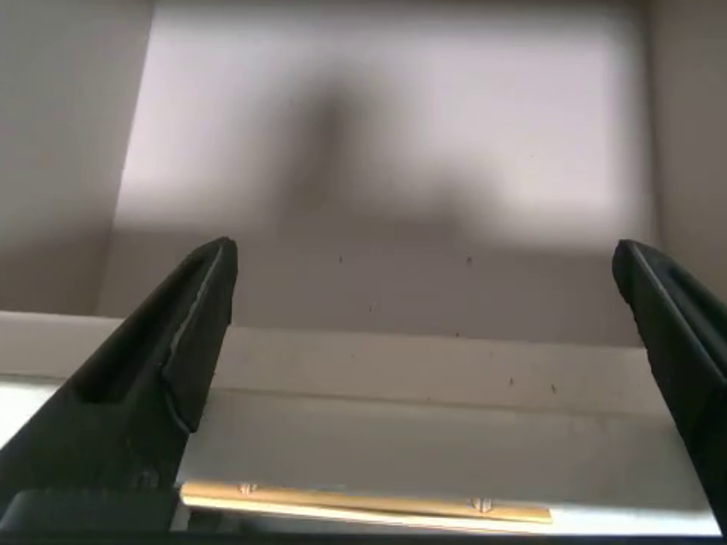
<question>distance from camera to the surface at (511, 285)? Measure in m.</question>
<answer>0.274 m</answer>
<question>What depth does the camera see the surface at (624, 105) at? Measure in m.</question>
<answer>0.285 m</answer>
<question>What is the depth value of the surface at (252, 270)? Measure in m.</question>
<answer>0.285 m</answer>
